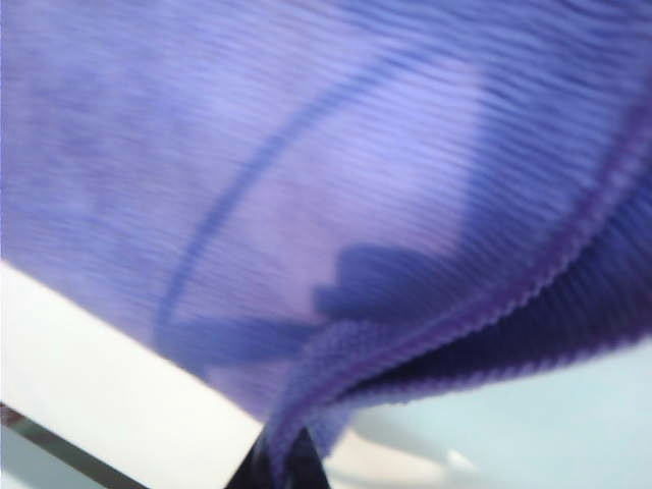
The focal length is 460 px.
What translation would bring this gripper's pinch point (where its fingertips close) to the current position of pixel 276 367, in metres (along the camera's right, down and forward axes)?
(-0.007, -0.002, 0.035)

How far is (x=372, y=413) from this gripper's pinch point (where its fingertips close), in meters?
0.04

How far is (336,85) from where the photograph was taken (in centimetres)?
9.2

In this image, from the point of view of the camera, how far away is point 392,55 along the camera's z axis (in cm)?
8.7

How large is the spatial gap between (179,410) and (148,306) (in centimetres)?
4.2

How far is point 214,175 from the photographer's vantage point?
0.363 ft

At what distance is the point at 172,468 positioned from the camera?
0.17 m

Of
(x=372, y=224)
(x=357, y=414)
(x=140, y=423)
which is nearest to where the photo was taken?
(x=372, y=224)

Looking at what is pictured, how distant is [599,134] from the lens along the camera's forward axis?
0.266 ft

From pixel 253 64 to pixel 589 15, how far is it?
62 millimetres

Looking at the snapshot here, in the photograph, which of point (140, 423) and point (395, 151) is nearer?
point (395, 151)

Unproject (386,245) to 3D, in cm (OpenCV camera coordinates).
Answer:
(1.2, 0.0, 10.2)

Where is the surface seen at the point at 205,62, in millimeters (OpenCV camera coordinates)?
(-27, -39, 101)

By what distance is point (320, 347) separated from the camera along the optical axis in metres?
0.12

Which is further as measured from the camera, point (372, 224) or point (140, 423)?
point (140, 423)

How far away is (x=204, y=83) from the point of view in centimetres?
10.2

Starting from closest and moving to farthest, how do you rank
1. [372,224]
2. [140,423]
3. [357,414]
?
[372,224], [357,414], [140,423]

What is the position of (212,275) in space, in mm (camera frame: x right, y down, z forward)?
(-32, 9, 125)

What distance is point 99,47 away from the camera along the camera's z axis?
0.355ft

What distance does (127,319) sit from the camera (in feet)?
0.48

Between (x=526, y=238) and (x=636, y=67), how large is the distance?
0.111ft

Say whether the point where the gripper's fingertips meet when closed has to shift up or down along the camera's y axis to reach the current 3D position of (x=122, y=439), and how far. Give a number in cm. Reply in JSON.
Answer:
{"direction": "down", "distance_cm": 3.8}

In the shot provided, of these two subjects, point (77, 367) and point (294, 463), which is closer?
point (294, 463)

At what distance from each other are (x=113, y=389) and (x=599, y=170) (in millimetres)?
165

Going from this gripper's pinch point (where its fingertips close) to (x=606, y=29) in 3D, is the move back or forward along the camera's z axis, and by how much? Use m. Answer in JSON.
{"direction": "back", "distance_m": 0.021}

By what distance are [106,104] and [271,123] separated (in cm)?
4.5
